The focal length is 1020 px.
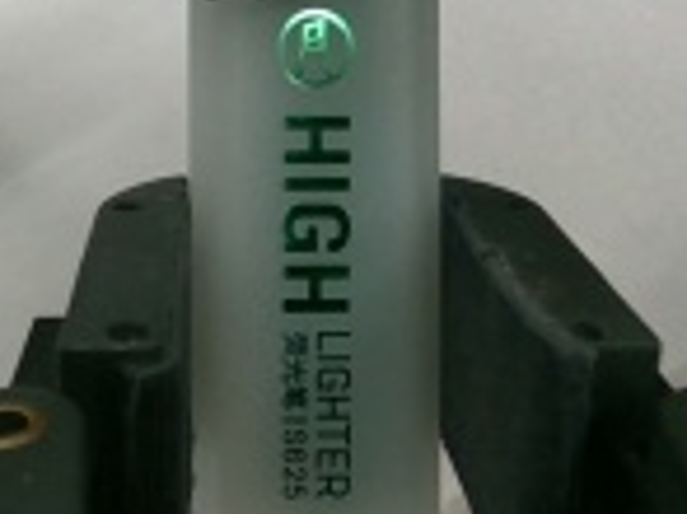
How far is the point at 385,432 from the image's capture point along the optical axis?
0.088m

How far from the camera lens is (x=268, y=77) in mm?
83

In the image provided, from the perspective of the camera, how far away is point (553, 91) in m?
0.292

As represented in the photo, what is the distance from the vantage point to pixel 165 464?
7.0cm

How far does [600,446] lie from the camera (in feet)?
0.240

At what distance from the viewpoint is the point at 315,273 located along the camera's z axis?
85 mm

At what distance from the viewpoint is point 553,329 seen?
73mm

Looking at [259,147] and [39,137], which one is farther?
[39,137]

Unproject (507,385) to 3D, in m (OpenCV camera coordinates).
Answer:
(0.012, 0.010, 0.080)

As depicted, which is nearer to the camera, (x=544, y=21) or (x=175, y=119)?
(x=175, y=119)

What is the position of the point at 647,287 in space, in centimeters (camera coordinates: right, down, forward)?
(7.0, 0.7, 24.8)

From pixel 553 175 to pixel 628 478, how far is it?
0.664ft

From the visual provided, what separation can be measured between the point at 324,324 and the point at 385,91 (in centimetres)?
2.0

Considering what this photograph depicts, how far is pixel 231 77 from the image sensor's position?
3.26 inches

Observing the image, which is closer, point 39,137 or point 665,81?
point 39,137

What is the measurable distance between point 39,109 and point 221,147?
7.70 inches

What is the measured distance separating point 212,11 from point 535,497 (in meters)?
0.045
